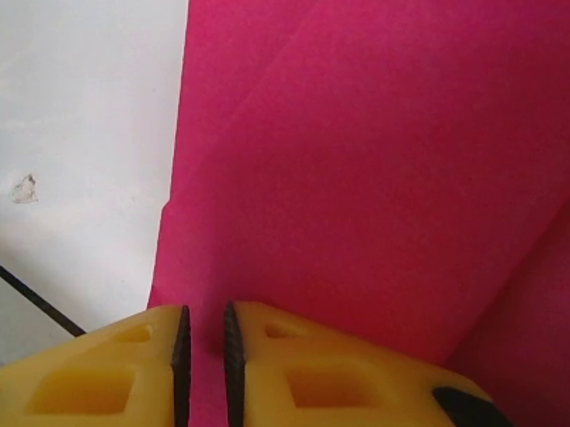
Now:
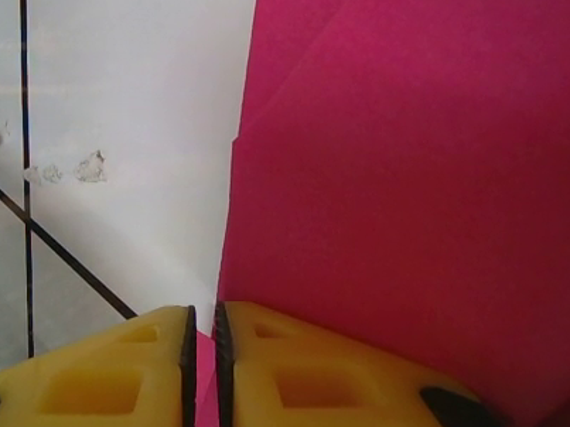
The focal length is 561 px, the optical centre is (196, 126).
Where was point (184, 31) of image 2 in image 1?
[98, 68]
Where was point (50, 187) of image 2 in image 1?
out of view
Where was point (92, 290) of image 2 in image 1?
[30, 304]
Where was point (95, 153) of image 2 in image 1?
[27, 177]
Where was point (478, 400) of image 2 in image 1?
on the gripper
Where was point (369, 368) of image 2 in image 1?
on the gripper
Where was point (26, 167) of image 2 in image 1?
out of view
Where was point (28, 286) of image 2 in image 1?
out of view
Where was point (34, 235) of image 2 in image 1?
out of view
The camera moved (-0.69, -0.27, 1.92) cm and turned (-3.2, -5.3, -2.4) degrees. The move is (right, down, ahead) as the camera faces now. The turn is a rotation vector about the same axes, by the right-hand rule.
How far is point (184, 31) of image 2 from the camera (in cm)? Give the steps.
Match in image 1: (98, 68)
Lens distortion: small
Without the rotation = (98, 68) rotated by (3.2, 5.3, 2.4) degrees = (153, 34)
Shift in x = 153 - 184 = -31 px
Pixels from centre = 153 - 196 = -43 px
Depth = (focal length · move right - pixels from centre · move ahead) / shift = (561 · (-0.69) - (-43) · 1.92) / (-31) = (-387.09 - (-82.56)) / (-31) = -304.53 / (-31) = 9.8 cm
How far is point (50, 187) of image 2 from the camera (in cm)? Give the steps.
Match in image 1: out of view, so can't triangulate
Estimated depth ≈ 15.0 cm
